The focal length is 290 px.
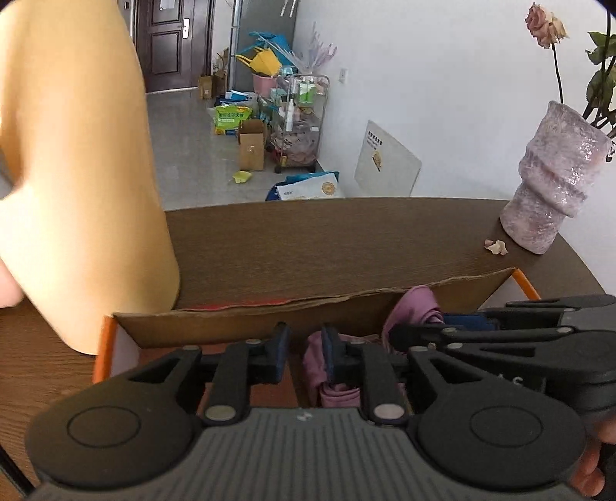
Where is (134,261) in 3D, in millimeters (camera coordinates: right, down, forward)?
(-111, 2, 162)

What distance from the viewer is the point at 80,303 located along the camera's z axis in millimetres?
143

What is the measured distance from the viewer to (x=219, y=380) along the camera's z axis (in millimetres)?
74

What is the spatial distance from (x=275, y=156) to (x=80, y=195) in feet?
6.312

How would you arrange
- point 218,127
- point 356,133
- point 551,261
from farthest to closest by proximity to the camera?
point 218,127, point 356,133, point 551,261

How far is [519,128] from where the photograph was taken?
1.745ft

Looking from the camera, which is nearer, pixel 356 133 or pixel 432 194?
pixel 432 194

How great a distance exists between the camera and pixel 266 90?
1954 millimetres

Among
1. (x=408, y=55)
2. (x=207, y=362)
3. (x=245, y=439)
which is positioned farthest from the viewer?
(x=408, y=55)

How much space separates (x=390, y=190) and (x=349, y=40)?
928 mm

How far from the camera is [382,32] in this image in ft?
3.177

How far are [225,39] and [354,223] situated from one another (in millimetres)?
4058

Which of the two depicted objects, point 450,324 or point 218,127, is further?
point 218,127

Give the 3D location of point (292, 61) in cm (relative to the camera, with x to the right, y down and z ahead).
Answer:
(-10.5, -140.4, 169.9)

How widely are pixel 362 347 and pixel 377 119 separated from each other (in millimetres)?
1274

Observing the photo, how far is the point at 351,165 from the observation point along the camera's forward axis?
1.434 meters

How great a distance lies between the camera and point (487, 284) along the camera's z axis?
22.6 cm

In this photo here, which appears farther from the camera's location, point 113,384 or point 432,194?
point 432,194

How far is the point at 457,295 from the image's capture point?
220 mm

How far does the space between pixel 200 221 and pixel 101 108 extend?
0.213m

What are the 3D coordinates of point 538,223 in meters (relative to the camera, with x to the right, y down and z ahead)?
(0.368, -0.056, 0.345)

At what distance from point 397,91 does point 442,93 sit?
0.874 feet

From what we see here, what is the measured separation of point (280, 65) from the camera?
180.7cm
